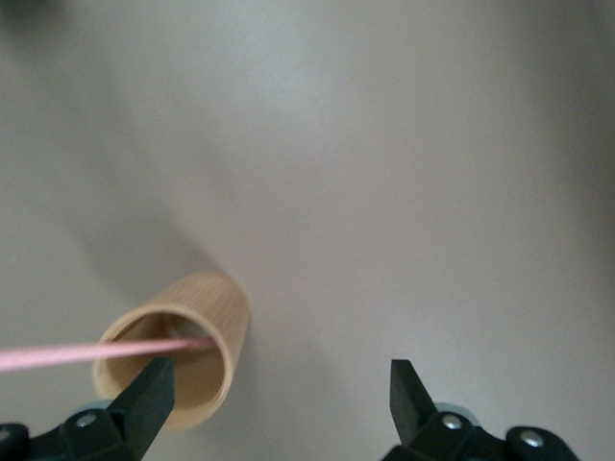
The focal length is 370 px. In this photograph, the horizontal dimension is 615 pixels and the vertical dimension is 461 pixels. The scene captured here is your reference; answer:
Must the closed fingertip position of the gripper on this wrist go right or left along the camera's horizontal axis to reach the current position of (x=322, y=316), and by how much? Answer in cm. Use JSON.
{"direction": "right", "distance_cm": 2.3}

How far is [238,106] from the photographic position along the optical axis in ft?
1.108

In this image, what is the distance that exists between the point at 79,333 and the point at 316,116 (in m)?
0.298

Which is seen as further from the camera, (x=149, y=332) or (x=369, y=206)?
(x=369, y=206)

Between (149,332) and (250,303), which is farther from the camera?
(250,303)

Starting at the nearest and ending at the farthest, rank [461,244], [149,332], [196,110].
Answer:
[149,332] < [196,110] < [461,244]

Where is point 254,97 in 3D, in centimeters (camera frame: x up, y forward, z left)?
(12.3, 33.8, 5.1)

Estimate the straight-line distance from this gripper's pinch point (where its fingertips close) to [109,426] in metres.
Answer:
0.075

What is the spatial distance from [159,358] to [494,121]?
0.352 metres

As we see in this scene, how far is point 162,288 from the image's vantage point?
0.344 metres

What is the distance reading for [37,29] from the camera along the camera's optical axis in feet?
1.057

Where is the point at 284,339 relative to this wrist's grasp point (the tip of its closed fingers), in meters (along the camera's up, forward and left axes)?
(-0.043, 0.191, 0.013)

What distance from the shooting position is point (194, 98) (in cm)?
33.5

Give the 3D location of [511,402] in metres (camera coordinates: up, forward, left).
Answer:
(-0.174, 0.374, -0.205)

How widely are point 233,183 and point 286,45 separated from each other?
13.5cm

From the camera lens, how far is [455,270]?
1.185 feet

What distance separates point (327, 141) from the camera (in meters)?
0.345

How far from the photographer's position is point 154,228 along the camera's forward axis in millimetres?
340

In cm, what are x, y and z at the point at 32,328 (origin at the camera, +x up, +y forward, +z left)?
(-8.9, 33.9, 25.6)

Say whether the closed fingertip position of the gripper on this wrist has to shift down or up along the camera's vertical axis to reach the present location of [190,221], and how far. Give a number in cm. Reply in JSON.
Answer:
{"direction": "up", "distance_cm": 7.0}

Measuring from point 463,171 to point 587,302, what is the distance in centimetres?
18.7

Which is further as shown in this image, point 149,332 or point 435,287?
point 435,287

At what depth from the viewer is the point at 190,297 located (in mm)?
247

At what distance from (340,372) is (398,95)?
0.884 ft

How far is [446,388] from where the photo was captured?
1.210ft

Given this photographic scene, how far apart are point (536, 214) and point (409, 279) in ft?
0.463

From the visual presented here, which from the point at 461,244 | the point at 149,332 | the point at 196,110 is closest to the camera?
the point at 149,332
